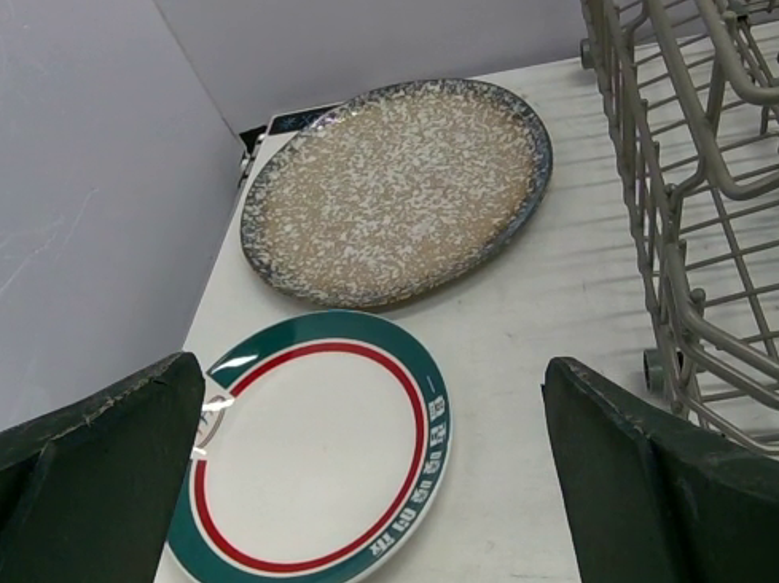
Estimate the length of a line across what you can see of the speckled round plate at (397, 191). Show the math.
Real size ~ 27.2 cm
Opposite edges: (246, 258), (545, 128)
Size in the image = sqrt((545 - 246)**2 + (258 - 128)**2) = 326 px
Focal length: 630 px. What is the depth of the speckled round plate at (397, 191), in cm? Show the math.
Depth = focal length * real size / size in the image = 630 * 27.2 / 326 = 52.6 cm
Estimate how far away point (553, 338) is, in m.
0.410
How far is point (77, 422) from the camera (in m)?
0.098
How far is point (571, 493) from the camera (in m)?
0.127
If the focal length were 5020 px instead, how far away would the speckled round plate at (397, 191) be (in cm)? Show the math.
Depth = focal length * real size / size in the image = 5020 * 27.2 / 326 = 418.8 cm
